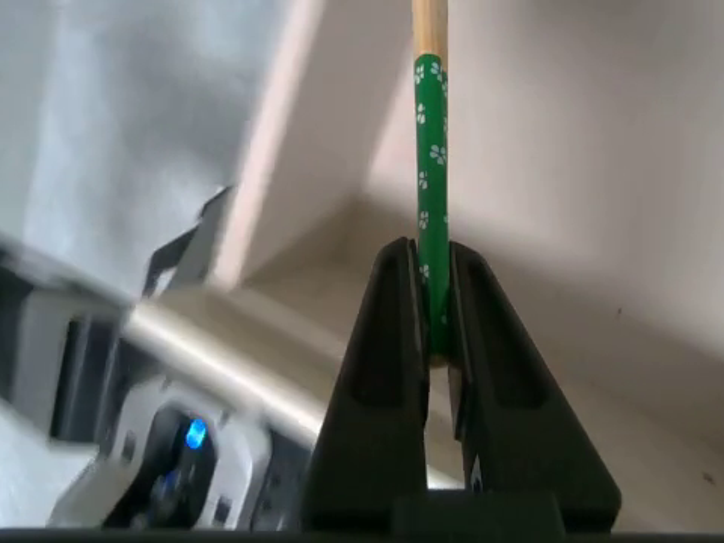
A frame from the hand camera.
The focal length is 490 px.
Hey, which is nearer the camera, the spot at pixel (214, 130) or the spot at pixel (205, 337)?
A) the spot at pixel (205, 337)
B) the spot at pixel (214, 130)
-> A)
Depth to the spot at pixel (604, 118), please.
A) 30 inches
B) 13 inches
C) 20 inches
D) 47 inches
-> B)
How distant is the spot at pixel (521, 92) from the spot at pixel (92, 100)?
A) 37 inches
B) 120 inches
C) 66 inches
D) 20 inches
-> A)
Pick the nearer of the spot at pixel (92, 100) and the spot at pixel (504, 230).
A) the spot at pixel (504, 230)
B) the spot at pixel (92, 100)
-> A)
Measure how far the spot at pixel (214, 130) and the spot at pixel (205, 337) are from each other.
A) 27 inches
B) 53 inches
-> A)
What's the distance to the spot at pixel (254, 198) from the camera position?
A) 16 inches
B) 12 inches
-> B)
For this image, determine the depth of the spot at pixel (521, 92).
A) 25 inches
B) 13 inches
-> B)
